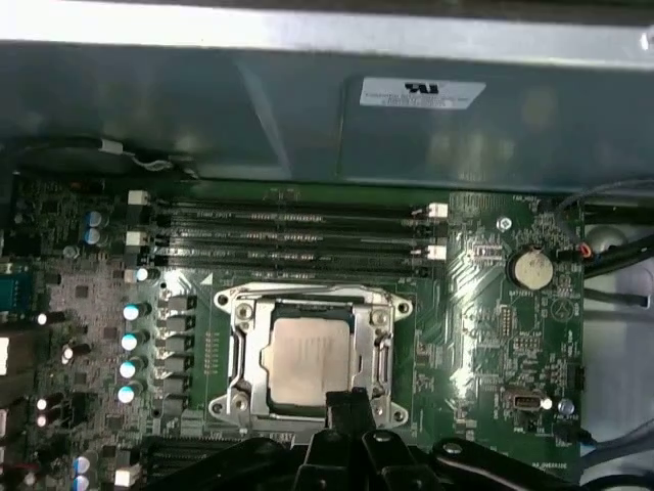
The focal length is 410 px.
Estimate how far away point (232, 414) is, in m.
0.21
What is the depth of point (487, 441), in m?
0.21
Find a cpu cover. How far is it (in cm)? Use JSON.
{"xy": [312, 360], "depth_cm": 20.3}
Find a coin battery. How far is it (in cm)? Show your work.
Pixel: (531, 268)
Edge pixels: (508, 269), (552, 269)
Size in pixels = 552 − 508 = 44 px
Real size ≈ 2.2 cm
Distance from the camera = focal length × real size / size in pixels = 410 × 2.2 / 44 = 20.5 cm
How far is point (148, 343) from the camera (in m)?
0.21
